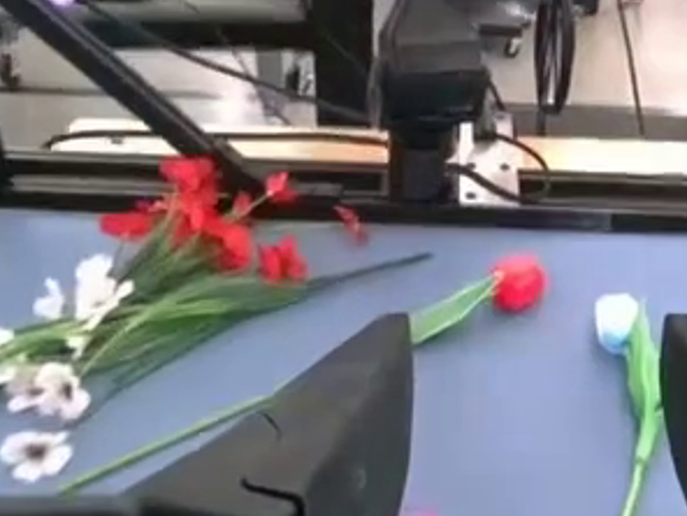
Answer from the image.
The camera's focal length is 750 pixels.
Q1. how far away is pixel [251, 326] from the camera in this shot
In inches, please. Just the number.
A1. 20.5

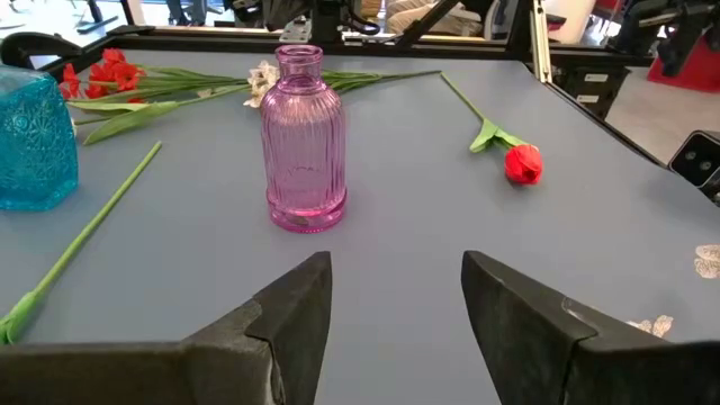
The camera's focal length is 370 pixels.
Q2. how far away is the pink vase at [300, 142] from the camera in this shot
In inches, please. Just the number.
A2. 9.7

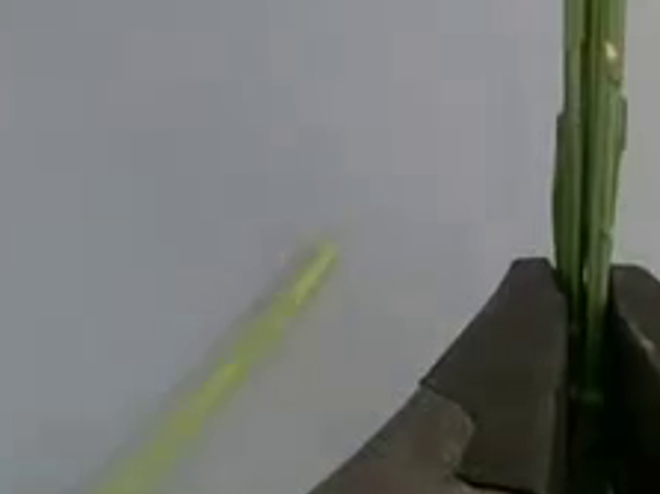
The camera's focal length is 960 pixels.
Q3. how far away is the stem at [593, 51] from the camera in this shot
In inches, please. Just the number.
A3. 4.1

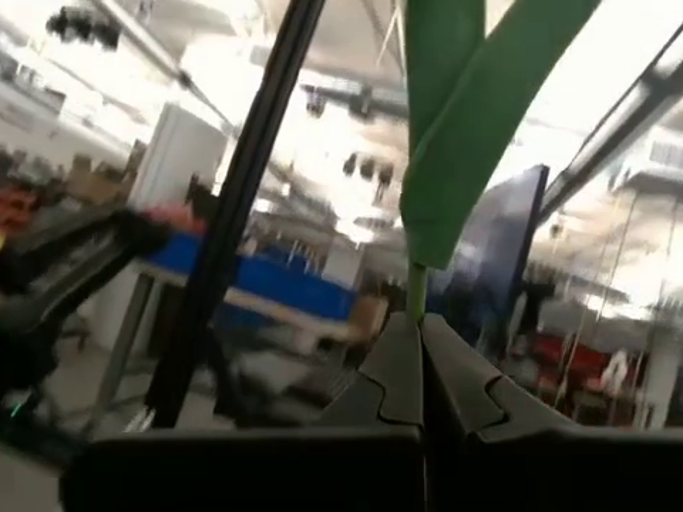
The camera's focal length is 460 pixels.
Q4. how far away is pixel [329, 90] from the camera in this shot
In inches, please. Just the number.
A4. 142.6

